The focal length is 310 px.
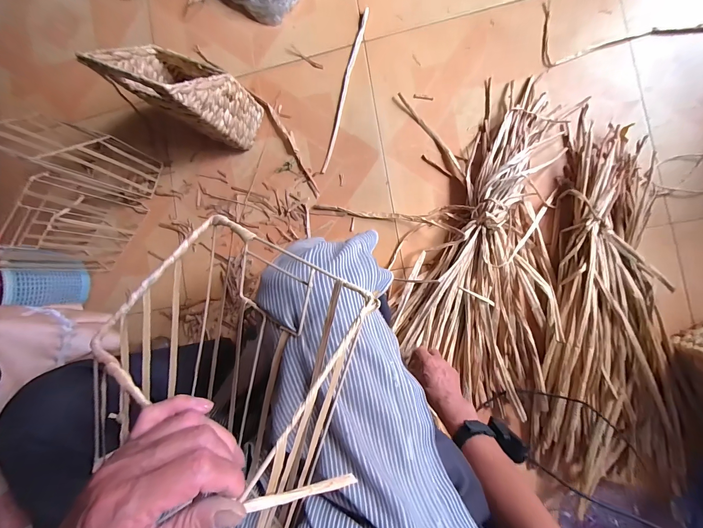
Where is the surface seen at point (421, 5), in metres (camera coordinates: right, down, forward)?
(0.176, -0.652, 0.779)

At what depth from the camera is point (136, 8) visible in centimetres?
91.1

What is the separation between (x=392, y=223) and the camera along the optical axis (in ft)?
2.52

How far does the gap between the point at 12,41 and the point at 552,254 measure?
165.8 cm

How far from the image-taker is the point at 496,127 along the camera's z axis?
73.8 cm

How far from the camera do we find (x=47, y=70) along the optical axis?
86.8 cm

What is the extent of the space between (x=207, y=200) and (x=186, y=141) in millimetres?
183

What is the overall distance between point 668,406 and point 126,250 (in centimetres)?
135.2

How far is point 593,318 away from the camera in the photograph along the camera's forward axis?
647 millimetres

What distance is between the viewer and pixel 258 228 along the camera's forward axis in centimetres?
81.6

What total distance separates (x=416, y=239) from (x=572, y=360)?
41.6 cm

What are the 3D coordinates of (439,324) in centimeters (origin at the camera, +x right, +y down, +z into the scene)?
(20.2, 13.8, 70.7)

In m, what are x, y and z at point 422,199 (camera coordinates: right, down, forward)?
(0.177, -0.160, 0.769)

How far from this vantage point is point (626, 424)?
655mm

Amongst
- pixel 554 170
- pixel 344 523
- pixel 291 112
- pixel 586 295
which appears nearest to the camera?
pixel 344 523

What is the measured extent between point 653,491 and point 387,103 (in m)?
1.07

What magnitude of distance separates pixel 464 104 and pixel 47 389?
0.94m

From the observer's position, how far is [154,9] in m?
0.89

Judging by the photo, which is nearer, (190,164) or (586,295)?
(586,295)

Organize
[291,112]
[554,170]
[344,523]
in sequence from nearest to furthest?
[344,523] → [554,170] → [291,112]

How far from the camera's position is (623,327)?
0.64m

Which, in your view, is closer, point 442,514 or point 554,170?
point 442,514

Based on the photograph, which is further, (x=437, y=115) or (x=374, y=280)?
(x=437, y=115)
